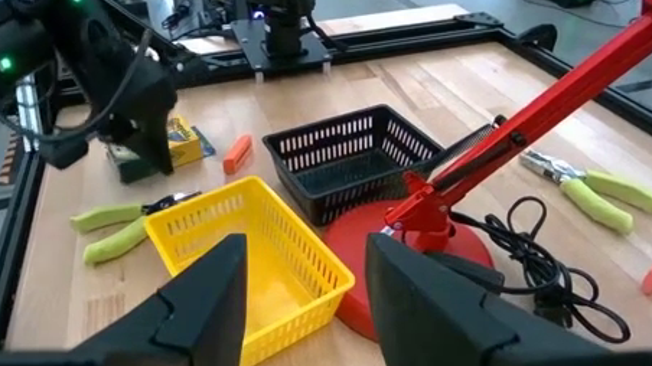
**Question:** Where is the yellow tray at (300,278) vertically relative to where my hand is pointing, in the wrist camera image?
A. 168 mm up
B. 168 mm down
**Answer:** B

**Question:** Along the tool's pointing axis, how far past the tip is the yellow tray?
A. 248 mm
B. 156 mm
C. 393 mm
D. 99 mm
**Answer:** A

